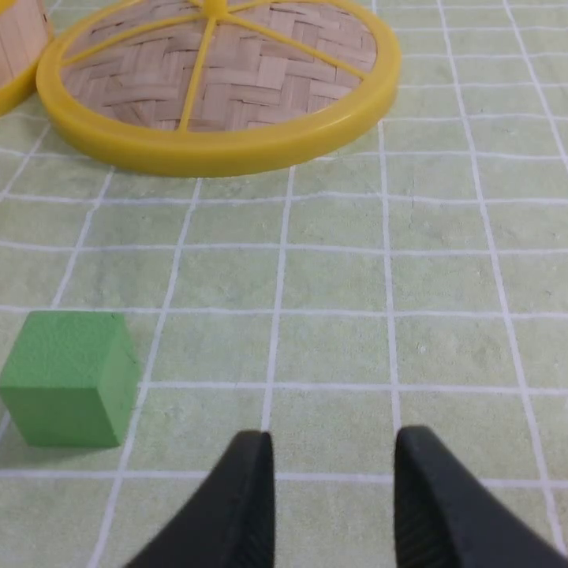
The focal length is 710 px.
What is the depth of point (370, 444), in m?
0.256
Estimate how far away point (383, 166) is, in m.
0.383
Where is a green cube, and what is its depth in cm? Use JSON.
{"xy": [69, 379], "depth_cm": 23.6}
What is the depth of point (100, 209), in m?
0.362
